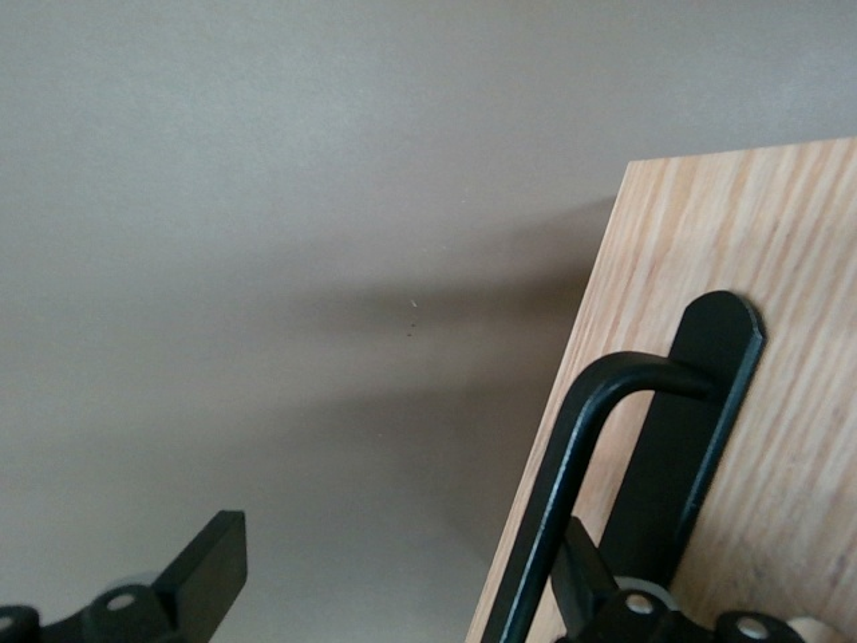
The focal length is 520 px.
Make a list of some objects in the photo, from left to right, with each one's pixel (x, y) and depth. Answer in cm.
- black door handle: [702, 385]; 14.3 cm
- light wooden board: [775, 532]; 12.3 cm

